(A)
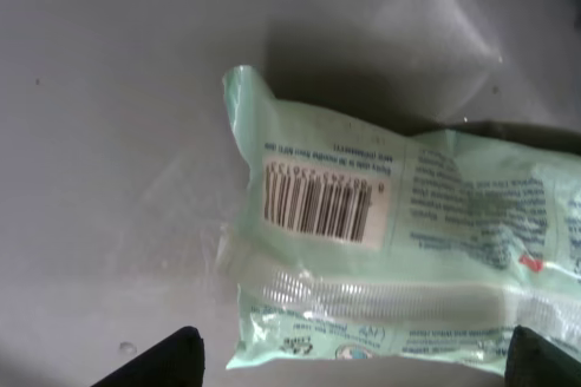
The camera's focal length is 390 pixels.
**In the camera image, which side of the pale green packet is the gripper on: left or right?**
left

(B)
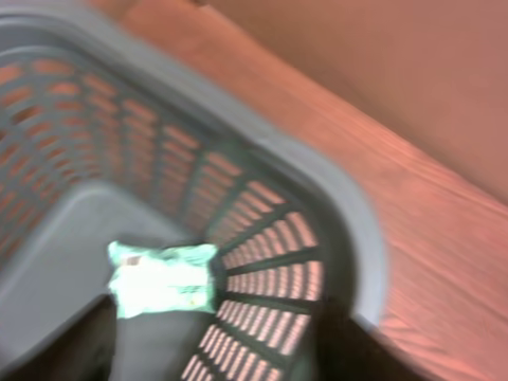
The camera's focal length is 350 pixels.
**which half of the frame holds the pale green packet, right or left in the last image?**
left

